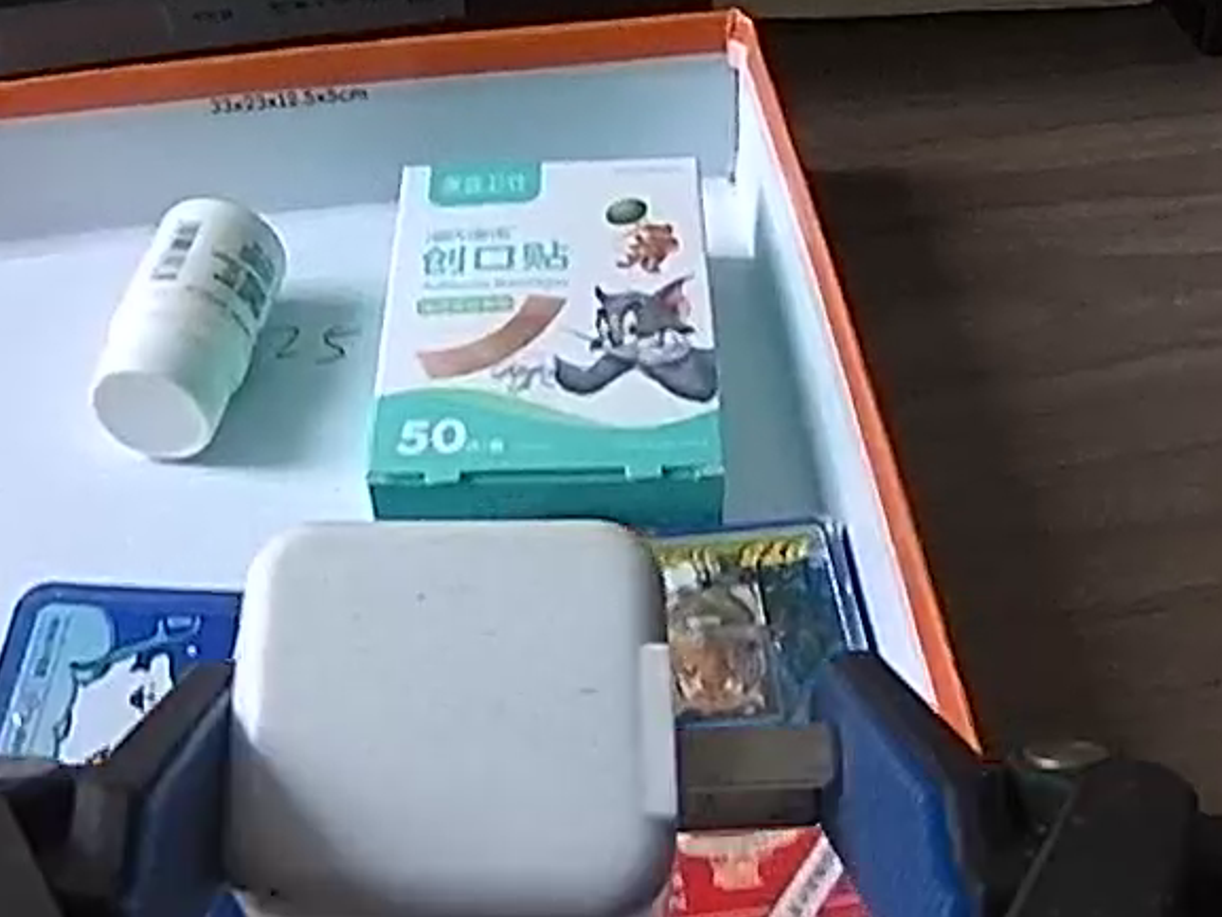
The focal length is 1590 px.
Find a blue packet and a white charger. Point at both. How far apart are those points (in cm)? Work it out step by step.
Blue packet: at (96, 674), depth: about 26.3 cm
White charger: at (445, 769), depth: about 12.1 cm
Difference in the image plane: about 7.3 cm
Depth difference = 26.3 - 12.1 = 14.2 cm
Distance = sqrt(difference in the image plane^2 + depth difference^2) = sqrt(7.3^2 + 14.2^2) = 16.0 cm
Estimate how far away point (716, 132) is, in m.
0.397
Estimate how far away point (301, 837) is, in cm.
11.8
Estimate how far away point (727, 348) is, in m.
0.355
